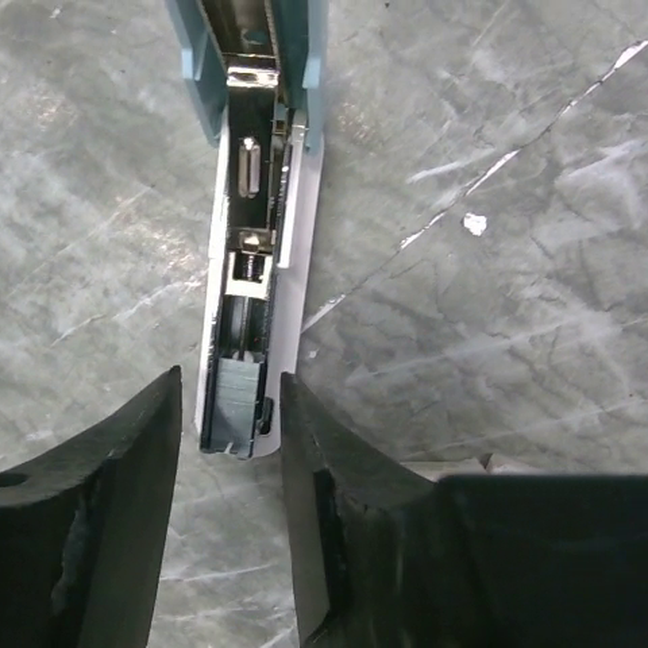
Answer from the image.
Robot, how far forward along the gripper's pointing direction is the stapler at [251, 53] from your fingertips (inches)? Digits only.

1.4

